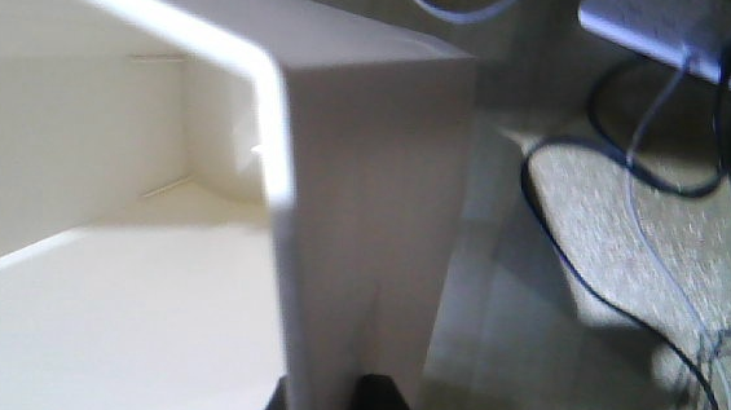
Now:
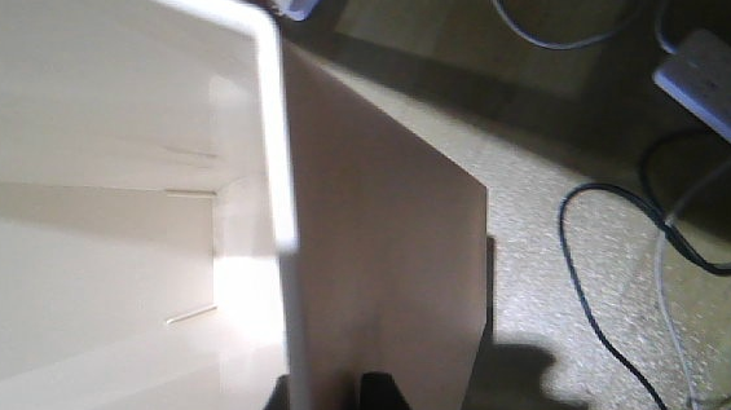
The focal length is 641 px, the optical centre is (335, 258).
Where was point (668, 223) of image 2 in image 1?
[629, 159]
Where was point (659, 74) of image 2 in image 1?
[582, 13]
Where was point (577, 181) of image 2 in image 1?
[530, 141]
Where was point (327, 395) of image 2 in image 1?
on the gripper
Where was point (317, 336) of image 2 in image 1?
moved
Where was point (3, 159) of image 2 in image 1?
out of view
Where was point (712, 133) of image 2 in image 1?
[651, 59]
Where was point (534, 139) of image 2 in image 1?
[476, 111]
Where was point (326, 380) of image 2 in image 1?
on the gripper
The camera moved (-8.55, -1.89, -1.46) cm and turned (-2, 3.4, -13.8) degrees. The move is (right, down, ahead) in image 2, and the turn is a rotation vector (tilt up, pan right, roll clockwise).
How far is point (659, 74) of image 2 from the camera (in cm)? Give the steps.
In image 1: (582, 13)
Lens distortion: small
Corrected for the turn = (582, 13) rotated by (2, -3.4, 13.8) degrees = (595, 54)
Shift in x = 595 - 659 = -64 px
Pixels from centre = 595 - 335 = 260 px
Depth = (focal length * move right - pixels from centre * move ahead) / shift = (641 * (-8.55) - 260 * (-1.46)) / (-64) = (-5480.55 - (-379.6)) / (-64) = -5100.95 / (-64) = 79.7 cm
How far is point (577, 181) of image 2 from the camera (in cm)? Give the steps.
In image 1: (530, 141)
Lens distortion: small
Corrected for the turn = (530, 141) rotated by (2, -3.4, 13.8) degrees = (515, 165)
Shift in x = 515 - 577 = -62 px
Pixels from centre = 515 - 335 = 180 px
Depth = (focal length * move right - pixels from centre * move ahead) / shift = (641 * (-8.55) - 180 * (-1.46)) / (-62) = (-5480.55 - (-262.8)) / (-62) = -5217.75 / (-62) = 84.2 cm
